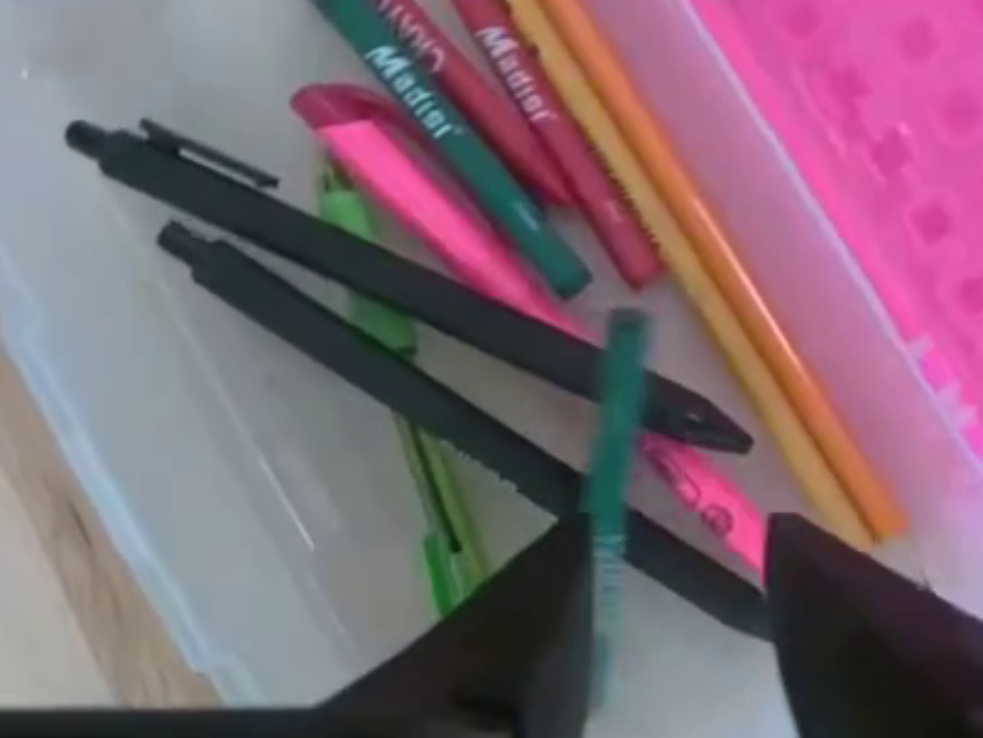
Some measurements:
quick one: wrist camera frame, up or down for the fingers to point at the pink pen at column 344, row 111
Head up to aim at the pink pen at column 344, row 111.

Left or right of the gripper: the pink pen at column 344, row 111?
I'd say left.

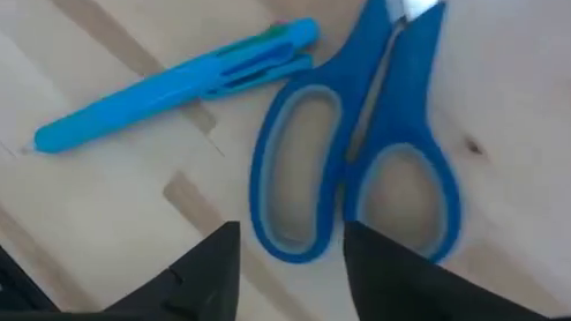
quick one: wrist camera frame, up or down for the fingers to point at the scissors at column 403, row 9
Head up to aim at the scissors at column 403, row 9.

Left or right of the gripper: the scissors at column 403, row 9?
I'd say right.

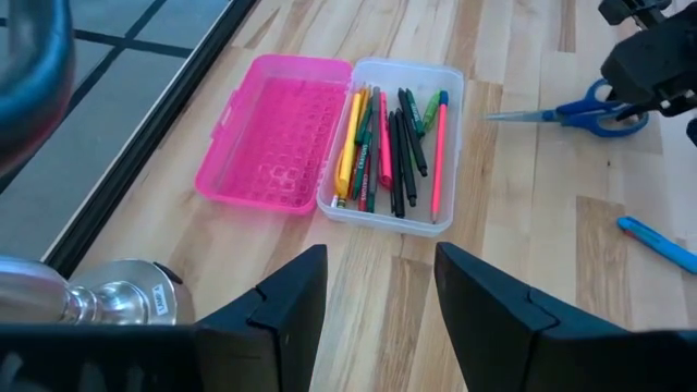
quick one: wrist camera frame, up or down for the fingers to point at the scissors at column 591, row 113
Head up to aim at the scissors at column 591, row 113.

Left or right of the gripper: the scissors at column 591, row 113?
I'd say right.

